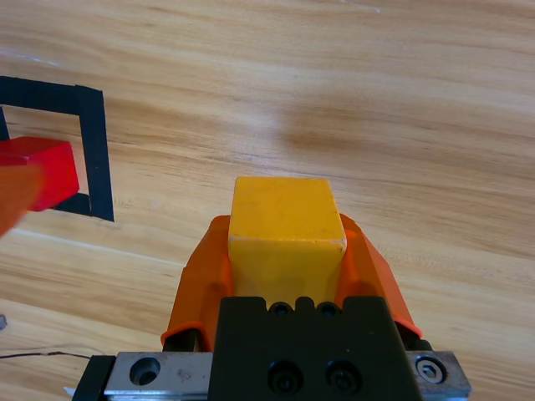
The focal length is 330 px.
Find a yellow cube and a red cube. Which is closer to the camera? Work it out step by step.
Yellow cube: pixel (286, 220), depth: about 12.1 cm
Red cube: pixel (47, 171), depth: about 22.2 cm
Comparison: 12.1 < 22.2
Closer: yellow cube
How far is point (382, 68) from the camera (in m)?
0.186
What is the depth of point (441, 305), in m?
0.249
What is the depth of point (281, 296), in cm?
12.7
